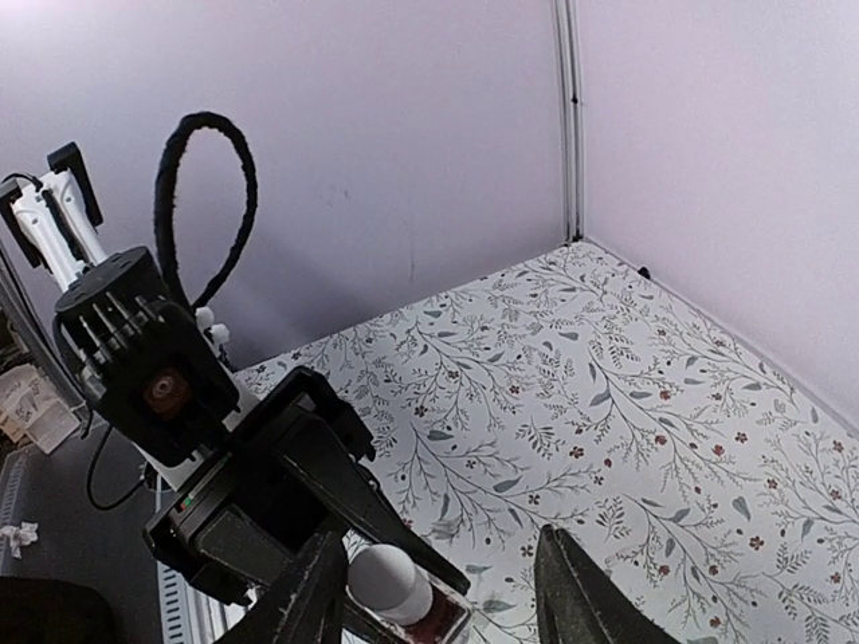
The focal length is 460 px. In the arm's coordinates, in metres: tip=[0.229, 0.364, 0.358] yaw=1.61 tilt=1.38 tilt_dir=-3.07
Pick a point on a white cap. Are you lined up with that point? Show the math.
White cap: at (385, 582)
Where the gripper would land if it went straight down: (454, 597)
Error right in the image ≈ -0.011 m
Error up in the image ≈ -0.007 m (as if seen from straight overhead; perspective puts the point's pixel above the landing spot)
Image right, in the arm's axes = (cos(yaw), sin(yaw)) = (cos(1.61), sin(1.61)) = (-0.039, 0.999)
Image up, in the arm's axes = (-sin(yaw), cos(yaw)) = (-0.999, -0.039)
Move = error right × image right + error up × image up = -0.011 × (-0.039, 0.999) + (-0.007) × (-0.999, -0.039) = (0.007, -0.011) m
Target = tip + move = (0.229, 0.364) + (0.007, -0.011) = (0.236, 0.353) m
Distance to move = √(0.007² + (-0.011)²) = 0.013 m
Lined up (within 0.02 m)? 0.013 < 0.02, so yes
